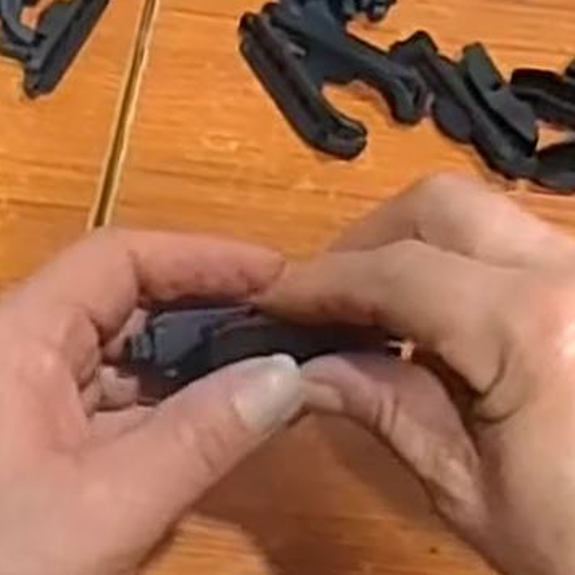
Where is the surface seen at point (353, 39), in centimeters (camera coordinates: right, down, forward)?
(2.6, -9.9, 48.9)

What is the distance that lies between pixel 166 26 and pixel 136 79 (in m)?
0.030

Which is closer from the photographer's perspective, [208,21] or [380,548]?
[380,548]

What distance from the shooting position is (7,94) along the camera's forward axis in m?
0.480

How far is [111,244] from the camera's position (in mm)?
304

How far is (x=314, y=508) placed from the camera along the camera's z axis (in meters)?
0.405

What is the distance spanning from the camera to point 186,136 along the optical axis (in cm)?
47.3

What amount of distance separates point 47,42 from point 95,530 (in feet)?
0.836

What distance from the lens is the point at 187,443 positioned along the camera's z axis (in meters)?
0.283

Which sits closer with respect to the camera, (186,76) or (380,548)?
(380,548)

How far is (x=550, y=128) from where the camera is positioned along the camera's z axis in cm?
46.9

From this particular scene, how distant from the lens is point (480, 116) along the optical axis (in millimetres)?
471

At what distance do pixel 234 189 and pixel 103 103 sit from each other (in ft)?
0.214

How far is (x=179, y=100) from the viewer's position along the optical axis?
48.1 centimetres

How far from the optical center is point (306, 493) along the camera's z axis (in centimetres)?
40.7

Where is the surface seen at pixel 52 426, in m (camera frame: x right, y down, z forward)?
(-0.055, 0.032, 0.279)

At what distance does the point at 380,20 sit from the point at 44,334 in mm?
267

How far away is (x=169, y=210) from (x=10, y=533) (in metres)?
0.211

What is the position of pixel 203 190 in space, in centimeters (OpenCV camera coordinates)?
(-3.2, -3.7, 46.1)

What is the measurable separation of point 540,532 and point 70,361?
0.377ft
